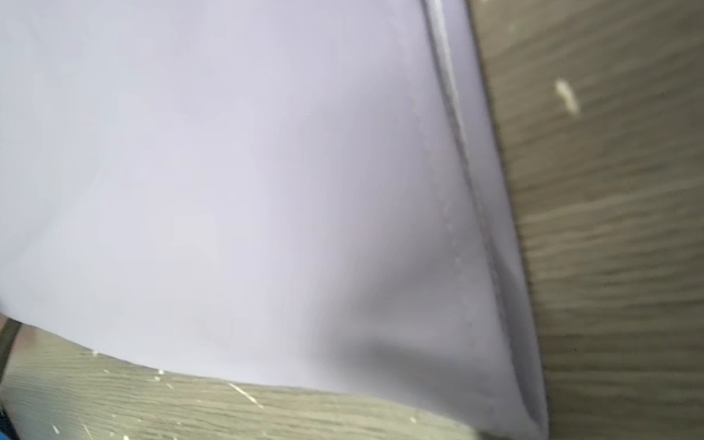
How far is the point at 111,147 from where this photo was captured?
0.136 meters

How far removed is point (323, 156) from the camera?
90mm

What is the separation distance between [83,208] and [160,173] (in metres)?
0.074

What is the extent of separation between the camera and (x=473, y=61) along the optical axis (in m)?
0.076

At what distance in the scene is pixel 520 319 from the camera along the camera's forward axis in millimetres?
81

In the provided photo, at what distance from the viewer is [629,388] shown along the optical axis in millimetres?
72

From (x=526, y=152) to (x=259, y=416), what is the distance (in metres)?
0.131

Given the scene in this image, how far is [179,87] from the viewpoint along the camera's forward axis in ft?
0.352

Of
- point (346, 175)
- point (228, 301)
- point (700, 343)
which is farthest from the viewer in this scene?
point (228, 301)

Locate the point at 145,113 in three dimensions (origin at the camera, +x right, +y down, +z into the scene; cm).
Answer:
(-6.2, -3.0, 11.9)

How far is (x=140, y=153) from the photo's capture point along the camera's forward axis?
0.126 meters

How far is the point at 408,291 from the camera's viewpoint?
92 millimetres

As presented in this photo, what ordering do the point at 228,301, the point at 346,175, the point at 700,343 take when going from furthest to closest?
1. the point at 228,301
2. the point at 346,175
3. the point at 700,343

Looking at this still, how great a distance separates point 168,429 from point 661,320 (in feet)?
0.735

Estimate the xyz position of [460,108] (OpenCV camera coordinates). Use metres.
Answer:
(0.021, -0.020, 0.079)

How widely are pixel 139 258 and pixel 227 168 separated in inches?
3.04

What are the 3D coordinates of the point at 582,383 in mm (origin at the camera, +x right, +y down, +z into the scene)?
(46, 31, 77)

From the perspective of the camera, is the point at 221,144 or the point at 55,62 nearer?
the point at 221,144

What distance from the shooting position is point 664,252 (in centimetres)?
6.5

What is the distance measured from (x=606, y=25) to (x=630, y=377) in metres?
0.058

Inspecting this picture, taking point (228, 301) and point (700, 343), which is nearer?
point (700, 343)

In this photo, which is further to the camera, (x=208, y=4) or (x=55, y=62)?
(x=55, y=62)

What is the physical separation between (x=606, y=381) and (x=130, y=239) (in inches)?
6.26
